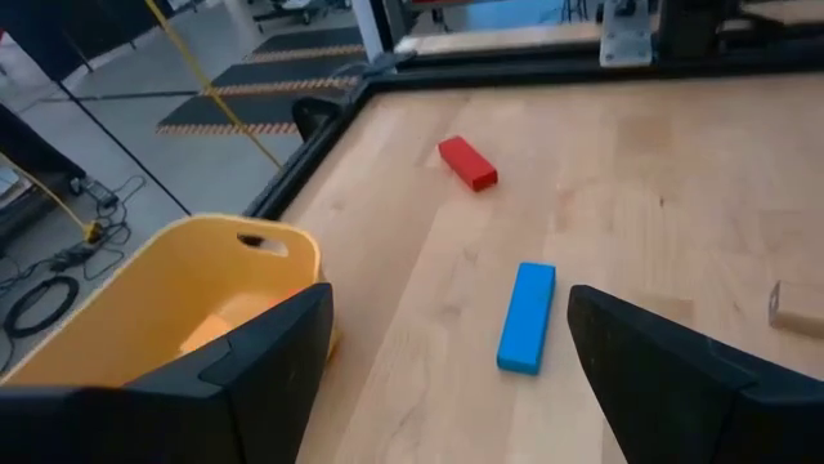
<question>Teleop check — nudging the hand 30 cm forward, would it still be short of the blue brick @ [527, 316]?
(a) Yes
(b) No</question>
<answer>b</answer>
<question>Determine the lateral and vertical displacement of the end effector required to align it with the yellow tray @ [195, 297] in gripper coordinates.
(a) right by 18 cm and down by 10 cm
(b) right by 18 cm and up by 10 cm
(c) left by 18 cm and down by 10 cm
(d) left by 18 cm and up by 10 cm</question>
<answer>c</answer>
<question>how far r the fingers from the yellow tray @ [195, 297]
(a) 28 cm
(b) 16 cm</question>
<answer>a</answer>
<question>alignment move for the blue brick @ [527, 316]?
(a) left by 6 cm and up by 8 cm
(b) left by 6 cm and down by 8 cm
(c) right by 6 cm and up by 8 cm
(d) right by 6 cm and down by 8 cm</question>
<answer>d</answer>
